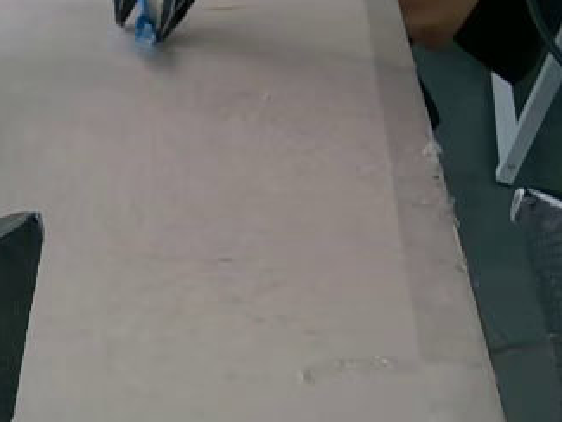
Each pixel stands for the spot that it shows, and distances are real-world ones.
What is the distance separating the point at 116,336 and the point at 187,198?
0.07m

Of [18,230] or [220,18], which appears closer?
[18,230]

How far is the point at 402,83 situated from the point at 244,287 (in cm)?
17.6

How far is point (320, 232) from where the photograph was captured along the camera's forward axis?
251 millimetres

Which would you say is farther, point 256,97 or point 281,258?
point 256,97

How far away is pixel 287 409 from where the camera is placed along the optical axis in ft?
0.62

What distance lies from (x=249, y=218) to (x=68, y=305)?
0.248ft

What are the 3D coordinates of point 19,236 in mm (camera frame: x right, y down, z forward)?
(-35, 3, 89)

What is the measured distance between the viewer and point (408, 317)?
8.82 inches

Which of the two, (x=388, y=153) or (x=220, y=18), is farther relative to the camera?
(x=220, y=18)

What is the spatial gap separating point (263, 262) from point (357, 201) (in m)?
0.05

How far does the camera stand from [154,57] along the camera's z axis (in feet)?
1.13

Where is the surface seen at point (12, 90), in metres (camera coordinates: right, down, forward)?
(-0.122, -0.055, 0.299)

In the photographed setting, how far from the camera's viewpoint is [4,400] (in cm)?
8.3

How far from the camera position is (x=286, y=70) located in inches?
13.91

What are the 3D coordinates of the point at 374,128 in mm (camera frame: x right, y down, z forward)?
(42, -38, 315)

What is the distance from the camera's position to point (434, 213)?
0.881ft

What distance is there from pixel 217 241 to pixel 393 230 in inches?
2.61

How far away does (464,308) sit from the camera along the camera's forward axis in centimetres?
23.0

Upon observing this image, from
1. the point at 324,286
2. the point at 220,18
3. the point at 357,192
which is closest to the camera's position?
the point at 324,286

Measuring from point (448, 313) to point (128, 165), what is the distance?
13.2cm

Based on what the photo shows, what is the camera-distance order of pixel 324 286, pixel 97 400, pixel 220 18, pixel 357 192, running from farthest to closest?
pixel 220 18 → pixel 357 192 → pixel 324 286 → pixel 97 400

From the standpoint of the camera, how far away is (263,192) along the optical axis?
0.873 feet
